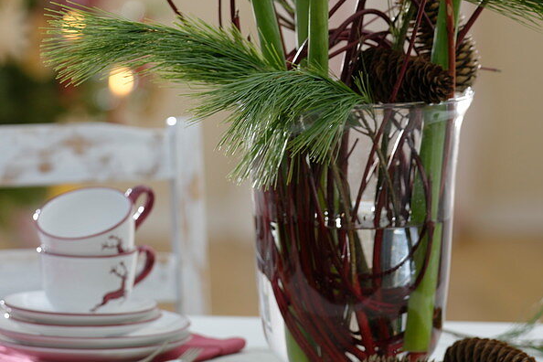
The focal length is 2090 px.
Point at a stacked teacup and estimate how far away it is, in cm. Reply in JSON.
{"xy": [92, 246], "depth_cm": 192.7}
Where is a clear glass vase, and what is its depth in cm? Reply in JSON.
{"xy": [359, 244], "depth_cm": 175.2}
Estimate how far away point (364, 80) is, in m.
1.786
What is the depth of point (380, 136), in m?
1.730
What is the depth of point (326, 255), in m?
1.757
